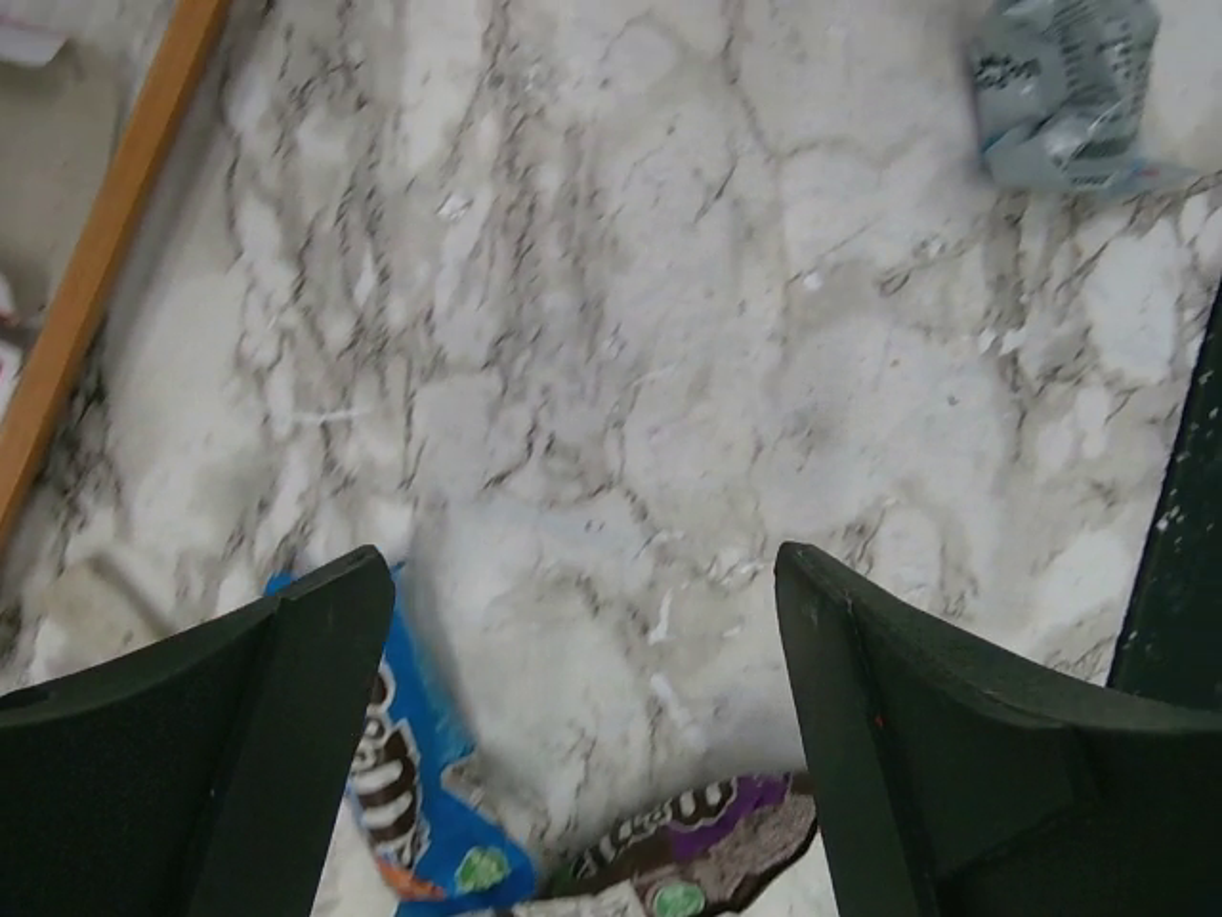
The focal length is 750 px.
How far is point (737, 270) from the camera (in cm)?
25.4
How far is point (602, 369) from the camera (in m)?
0.253
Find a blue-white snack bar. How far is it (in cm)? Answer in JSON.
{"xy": [421, 812], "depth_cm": 22.5}
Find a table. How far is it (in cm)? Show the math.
Location: (764, 383)
Opposite edges: (67, 428), (1177, 428)
Size in the image = 1177 − 67 = 1110 px
Physical size ≈ 38.7 cm
Depth = focal length × physical size ÷ size in the image = 750 × 38.7 ÷ 1110 = 26.1 cm
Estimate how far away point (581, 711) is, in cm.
26.3
